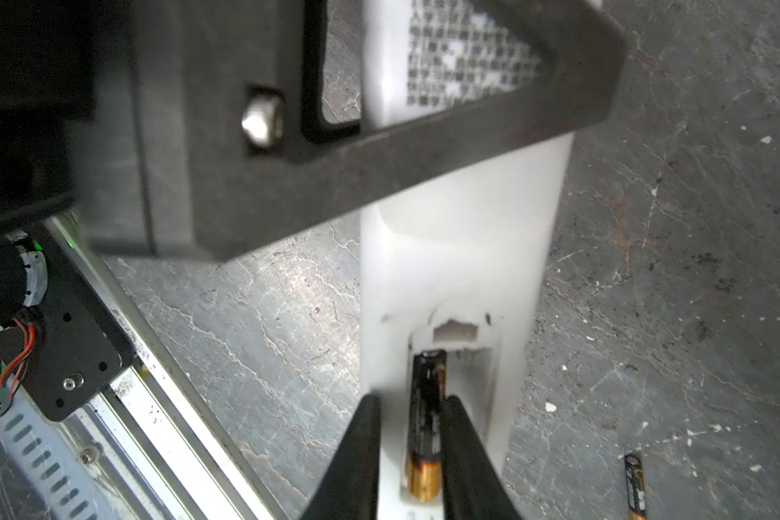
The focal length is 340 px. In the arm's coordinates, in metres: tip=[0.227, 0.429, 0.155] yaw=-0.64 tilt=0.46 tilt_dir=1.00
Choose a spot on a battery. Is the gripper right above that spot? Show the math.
Battery: pixel (428, 378)
Where the gripper would land: (409, 408)
Gap right in the image ~ 0.005 m
Gap up in the image ~ 0.008 m
Image right, in the arm's axes = (cos(yaw), sin(yaw)) = (cos(-0.64), sin(-0.64)) = (0.802, -0.597)
Image up, in the arm's axes = (-sin(yaw), cos(yaw)) = (0.597, 0.802)
Move = gap right * image right + gap up * image up = 0.005 * (0.802, -0.597) + 0.008 * (0.597, 0.802) = (0.009, 0.003) m
New position = tip + move = (0.227, 0.429) + (0.009, 0.003) = (0.236, 0.432) m
Length of the move = sqrt(0.009**2 + 0.003**2) = 0.009 m
Lined up (within 0.02 m)? 0.009 < 0.02, so yes
